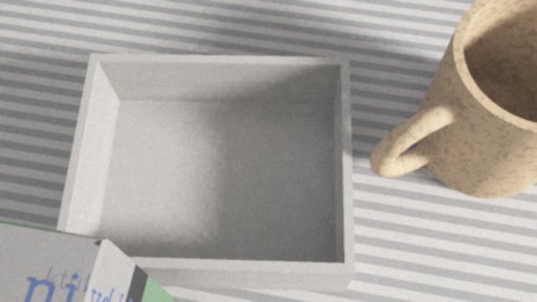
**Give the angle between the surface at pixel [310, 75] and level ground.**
90 deg

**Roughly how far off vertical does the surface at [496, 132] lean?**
0 deg

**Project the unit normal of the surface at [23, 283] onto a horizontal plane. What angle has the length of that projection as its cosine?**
90 deg

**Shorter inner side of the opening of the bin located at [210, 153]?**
9.6cm

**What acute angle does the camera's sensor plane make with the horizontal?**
24 deg

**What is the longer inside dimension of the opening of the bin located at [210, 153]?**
11.9cm

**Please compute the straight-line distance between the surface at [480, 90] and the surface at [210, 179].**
13.9cm

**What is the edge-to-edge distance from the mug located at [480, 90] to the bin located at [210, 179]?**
0.8cm

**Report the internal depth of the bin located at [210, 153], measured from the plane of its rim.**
4.0cm

